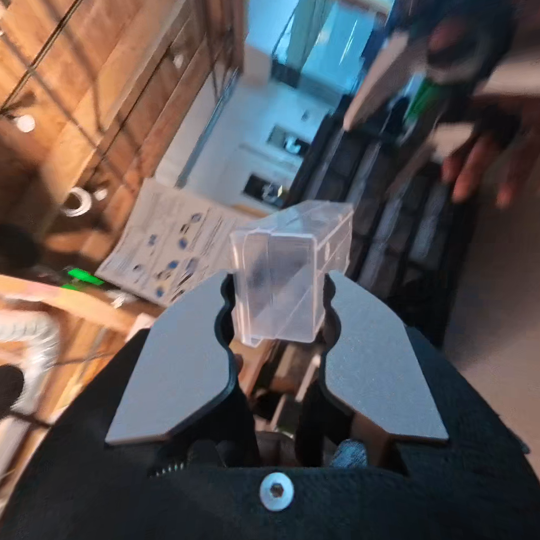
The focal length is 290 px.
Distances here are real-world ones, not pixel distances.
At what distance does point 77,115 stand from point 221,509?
13.354ft

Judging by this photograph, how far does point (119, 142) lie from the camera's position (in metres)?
4.09

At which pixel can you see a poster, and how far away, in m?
(167, 253), 0.721 m

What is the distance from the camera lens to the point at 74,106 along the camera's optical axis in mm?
3223

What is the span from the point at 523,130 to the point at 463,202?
118mm

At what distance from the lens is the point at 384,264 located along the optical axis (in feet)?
1.04

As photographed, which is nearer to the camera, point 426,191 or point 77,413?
point 77,413

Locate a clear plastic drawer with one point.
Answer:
(292, 242)

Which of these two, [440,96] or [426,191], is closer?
[440,96]

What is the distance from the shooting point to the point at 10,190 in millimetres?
2878

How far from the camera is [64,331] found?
12.786 feet

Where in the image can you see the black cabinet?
(403, 213)

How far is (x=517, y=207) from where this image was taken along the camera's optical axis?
0.28m

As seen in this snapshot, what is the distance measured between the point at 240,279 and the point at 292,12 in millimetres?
6774

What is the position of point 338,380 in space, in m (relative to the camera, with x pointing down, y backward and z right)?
(0.029, -0.071, 0.018)

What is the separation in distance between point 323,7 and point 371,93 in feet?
21.94

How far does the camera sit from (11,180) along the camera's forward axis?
285.1 centimetres

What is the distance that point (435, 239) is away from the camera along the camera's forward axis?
333mm

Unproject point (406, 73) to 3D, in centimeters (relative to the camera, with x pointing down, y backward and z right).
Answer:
(-11.8, -18.5, 8.4)

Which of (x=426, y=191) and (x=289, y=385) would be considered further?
(x=289, y=385)
